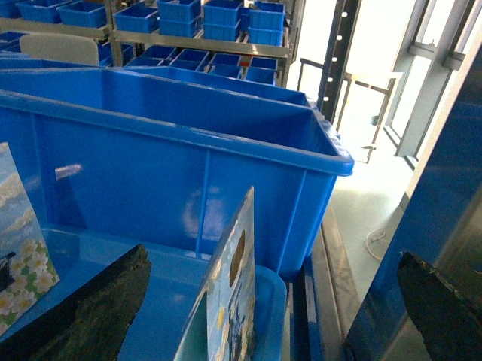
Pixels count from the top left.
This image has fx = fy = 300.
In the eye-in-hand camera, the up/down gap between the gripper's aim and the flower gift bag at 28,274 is 15 cm down.
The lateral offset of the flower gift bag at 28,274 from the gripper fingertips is 22 cm left.
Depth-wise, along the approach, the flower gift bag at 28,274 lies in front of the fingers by 13 cm.
